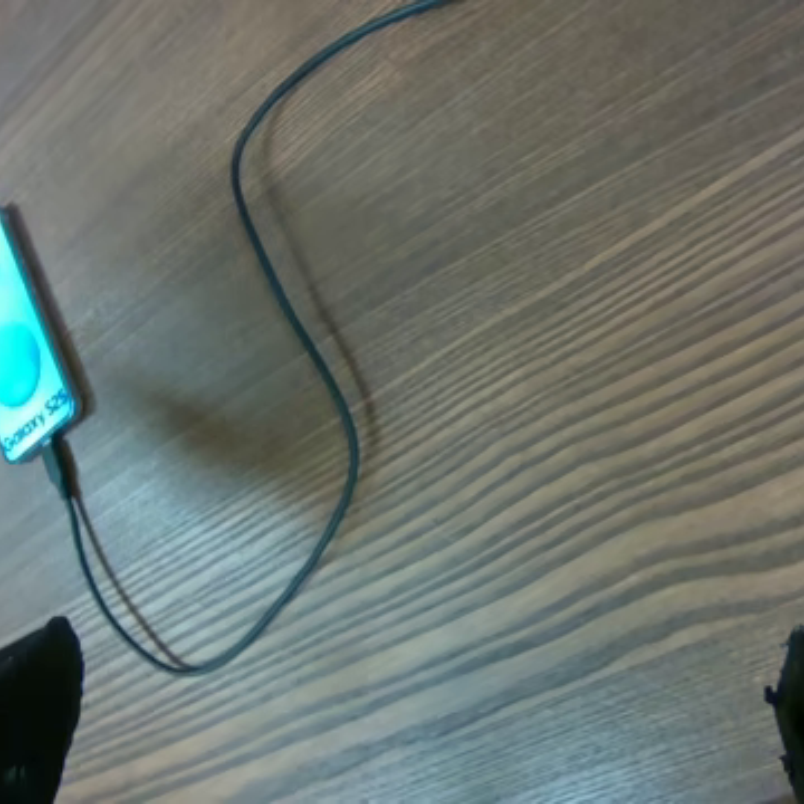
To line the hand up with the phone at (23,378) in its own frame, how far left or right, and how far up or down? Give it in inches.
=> Move the gripper 9.4 inches to the left and 3.6 inches down.
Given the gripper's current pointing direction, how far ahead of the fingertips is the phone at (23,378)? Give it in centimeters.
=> Something like 31.3 centimeters.
